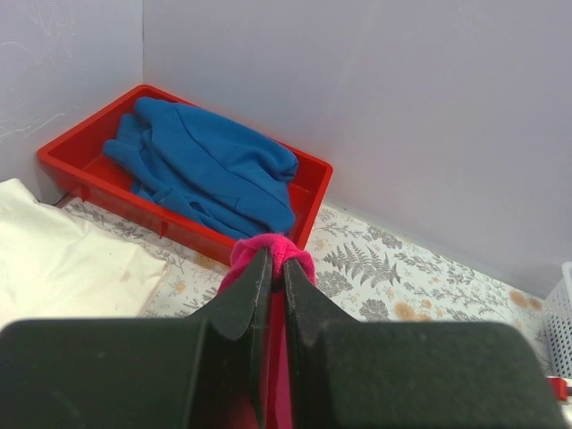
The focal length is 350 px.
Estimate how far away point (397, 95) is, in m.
0.590
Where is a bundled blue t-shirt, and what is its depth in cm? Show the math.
Pixel: (197, 163)
Edges: (119, 129), (289, 204)
Span in the image = √((289 - 119)² + (204 - 129)²) = 186 px
Real span ≈ 34.7 cm
Depth = focal length × real span / span in the image = 350 × 34.7 / 186 = 65.3 cm
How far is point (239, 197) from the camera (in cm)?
57.0
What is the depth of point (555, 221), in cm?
64.4
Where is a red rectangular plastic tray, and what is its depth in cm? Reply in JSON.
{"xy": [74, 160], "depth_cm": 58.7}
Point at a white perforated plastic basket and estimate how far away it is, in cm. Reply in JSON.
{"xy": [559, 301], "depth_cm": 65.8}
